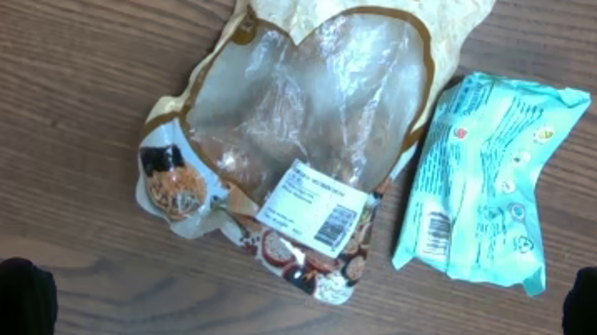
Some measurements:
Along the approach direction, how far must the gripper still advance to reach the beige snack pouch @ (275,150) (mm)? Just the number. 164
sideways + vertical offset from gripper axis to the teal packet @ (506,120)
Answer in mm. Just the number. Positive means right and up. [106, -63]
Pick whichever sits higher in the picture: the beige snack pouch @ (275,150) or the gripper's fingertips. the beige snack pouch @ (275,150)
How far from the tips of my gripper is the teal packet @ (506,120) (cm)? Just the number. 21.9
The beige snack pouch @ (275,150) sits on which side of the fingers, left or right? left
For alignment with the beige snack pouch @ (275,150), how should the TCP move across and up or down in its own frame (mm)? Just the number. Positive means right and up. [-14, -71]
